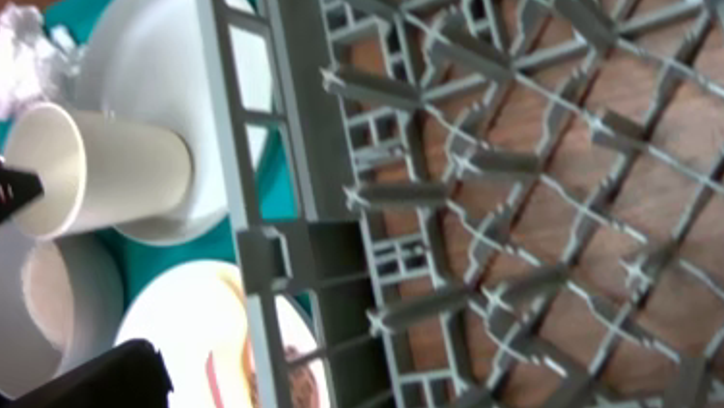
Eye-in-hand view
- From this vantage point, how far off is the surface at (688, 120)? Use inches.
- The depth is 10.4 in.
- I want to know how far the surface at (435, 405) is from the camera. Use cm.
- It's 33.0 cm away.
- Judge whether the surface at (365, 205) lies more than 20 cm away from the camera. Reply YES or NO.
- YES
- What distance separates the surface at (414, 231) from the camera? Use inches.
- 13.4 in, roughly.
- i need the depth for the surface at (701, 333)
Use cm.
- Depth: 26.4 cm.
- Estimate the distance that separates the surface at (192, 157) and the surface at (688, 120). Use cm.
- Estimated: 31.6 cm.
